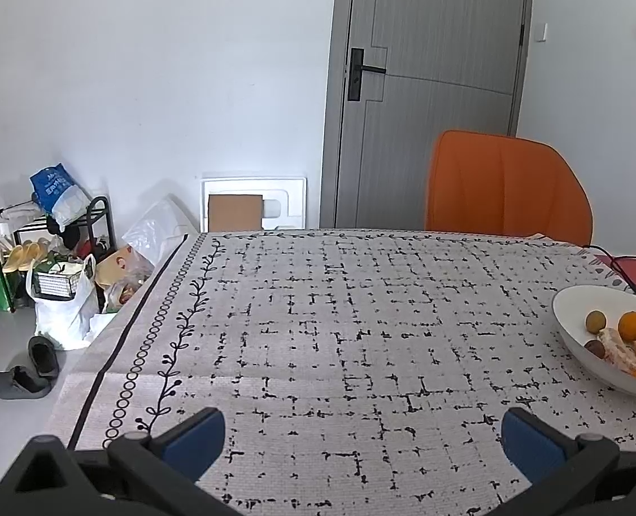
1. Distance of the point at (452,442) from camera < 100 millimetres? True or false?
False
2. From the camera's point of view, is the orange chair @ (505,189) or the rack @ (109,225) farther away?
Comparing the orange chair @ (505,189) and the rack @ (109,225), the more distant object is the rack.
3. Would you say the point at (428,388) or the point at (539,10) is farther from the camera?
Between the point at (428,388) and the point at (539,10), the more distant from the lens is the point at (539,10).
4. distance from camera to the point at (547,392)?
The z-distance from the camera to the point at (547,392) is 321 millimetres.
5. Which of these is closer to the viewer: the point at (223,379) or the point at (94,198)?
Between the point at (223,379) and the point at (94,198), the one closer to the camera is the point at (223,379).
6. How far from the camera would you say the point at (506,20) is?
Along the camera's viewing axis, the point at (506,20) is 1569 millimetres out.
